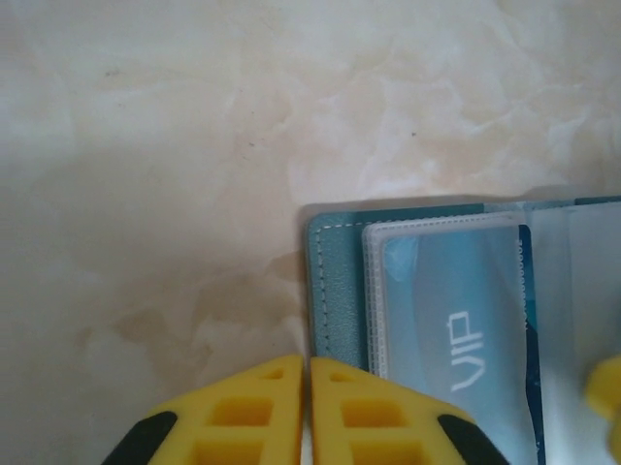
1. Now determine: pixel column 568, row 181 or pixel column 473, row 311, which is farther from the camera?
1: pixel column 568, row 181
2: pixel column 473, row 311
1
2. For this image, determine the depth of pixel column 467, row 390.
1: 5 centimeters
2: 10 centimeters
2
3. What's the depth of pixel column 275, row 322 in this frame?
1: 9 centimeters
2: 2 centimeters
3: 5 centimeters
1
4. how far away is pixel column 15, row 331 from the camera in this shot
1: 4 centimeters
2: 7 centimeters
2
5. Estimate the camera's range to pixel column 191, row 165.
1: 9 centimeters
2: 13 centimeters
1
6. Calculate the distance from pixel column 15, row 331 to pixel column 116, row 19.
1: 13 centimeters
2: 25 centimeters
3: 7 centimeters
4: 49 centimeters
3
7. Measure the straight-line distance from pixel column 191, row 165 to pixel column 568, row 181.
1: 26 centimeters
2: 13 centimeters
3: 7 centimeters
2
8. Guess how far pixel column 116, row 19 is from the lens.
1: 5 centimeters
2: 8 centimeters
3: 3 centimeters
2
